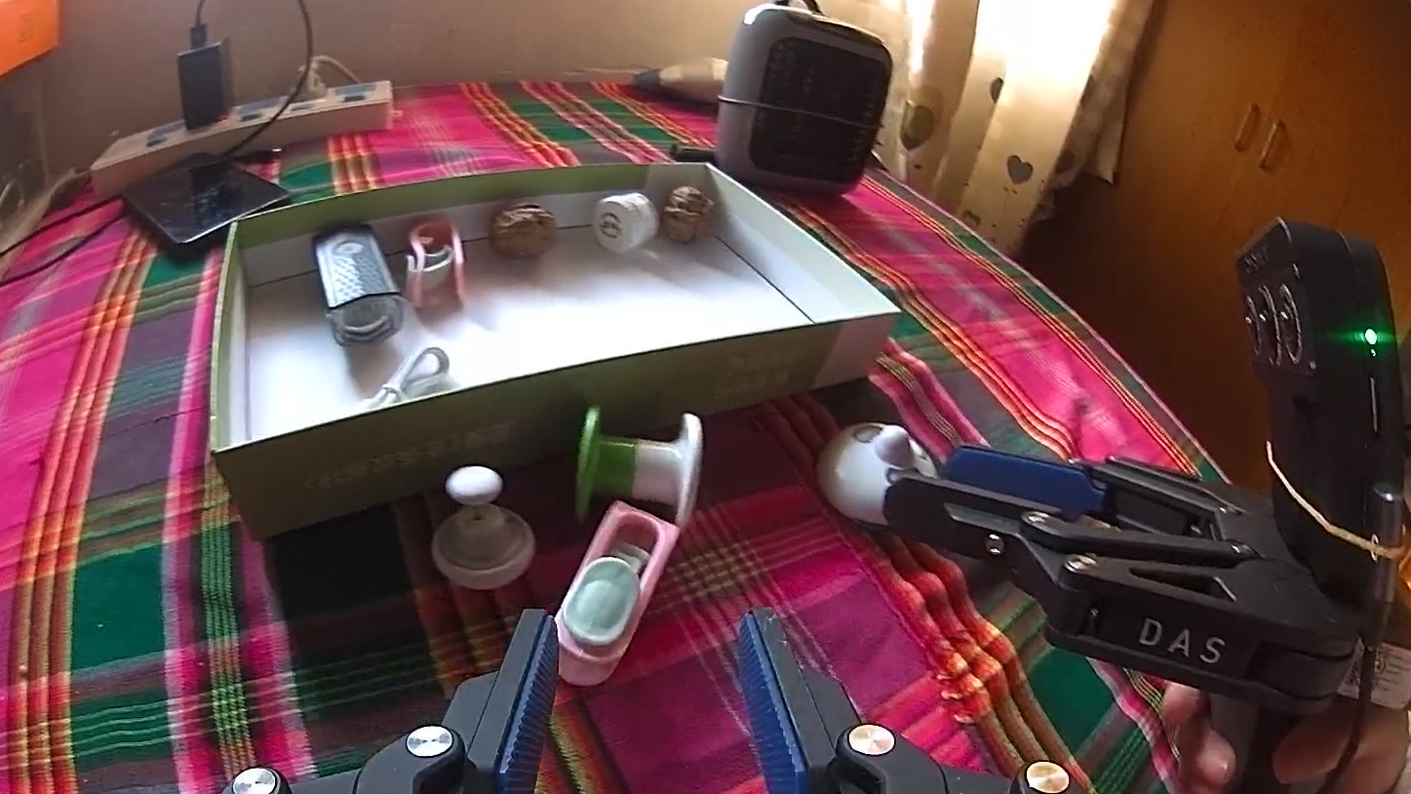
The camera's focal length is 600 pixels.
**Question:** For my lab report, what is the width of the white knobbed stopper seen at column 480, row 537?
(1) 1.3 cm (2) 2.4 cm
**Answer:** (2) 2.4 cm

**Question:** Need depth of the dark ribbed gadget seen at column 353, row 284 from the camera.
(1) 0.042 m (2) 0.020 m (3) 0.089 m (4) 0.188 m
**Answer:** (4) 0.188 m

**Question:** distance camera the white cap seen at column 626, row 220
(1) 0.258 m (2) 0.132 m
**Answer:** (1) 0.258 m

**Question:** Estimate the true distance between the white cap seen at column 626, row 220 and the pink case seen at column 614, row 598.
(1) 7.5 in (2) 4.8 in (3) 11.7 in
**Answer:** (1) 7.5 in

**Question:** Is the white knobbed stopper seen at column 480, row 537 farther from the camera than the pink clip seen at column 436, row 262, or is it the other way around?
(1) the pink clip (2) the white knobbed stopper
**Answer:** (1) the pink clip

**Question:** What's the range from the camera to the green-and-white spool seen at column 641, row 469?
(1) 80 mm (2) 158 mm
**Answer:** (2) 158 mm

